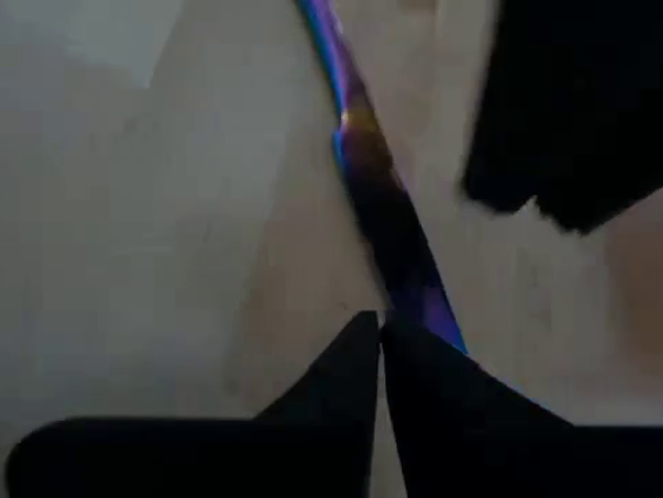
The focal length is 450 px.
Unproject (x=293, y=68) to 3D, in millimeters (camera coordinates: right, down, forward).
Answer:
(-12, -59, 146)

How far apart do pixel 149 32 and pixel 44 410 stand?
0.346 ft

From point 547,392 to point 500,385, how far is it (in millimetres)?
89

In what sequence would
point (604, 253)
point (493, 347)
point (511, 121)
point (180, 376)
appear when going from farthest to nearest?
point (604, 253), point (493, 347), point (180, 376), point (511, 121)

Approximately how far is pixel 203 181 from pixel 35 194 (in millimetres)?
40

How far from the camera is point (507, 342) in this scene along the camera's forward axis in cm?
14.1

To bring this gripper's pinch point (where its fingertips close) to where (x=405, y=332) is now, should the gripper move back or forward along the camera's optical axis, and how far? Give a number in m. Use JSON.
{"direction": "back", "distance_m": 0.021}

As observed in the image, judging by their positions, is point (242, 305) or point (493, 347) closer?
point (242, 305)

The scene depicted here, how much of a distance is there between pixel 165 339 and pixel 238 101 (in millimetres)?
72

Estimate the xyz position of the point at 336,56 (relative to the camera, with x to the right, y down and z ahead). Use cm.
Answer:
(0.2, -6.5, 15.0)

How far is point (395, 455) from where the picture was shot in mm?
117

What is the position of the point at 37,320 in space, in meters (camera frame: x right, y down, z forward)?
(-0.066, 0.016, 0.100)

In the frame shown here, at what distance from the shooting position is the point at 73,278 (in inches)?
4.14

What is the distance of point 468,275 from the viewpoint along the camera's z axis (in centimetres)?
14.4

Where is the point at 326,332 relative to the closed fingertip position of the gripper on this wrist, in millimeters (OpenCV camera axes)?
(-13, 4, 13)

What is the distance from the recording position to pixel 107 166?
11.6cm

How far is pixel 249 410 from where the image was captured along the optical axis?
0.360 feet

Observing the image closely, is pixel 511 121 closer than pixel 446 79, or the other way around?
pixel 511 121

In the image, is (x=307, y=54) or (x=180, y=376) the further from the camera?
(x=307, y=54)

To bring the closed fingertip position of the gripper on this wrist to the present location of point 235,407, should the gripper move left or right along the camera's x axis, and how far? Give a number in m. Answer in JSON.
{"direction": "left", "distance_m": 0.035}

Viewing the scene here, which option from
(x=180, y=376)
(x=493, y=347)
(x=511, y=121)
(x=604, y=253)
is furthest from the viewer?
(x=604, y=253)

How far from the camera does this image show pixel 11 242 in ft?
0.337

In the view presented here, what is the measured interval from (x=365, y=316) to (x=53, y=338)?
7.0 centimetres

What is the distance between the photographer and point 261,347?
0.115 meters

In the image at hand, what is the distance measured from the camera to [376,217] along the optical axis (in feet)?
0.449

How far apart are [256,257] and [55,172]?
5.4 centimetres

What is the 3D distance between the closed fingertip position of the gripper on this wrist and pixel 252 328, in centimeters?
3.3
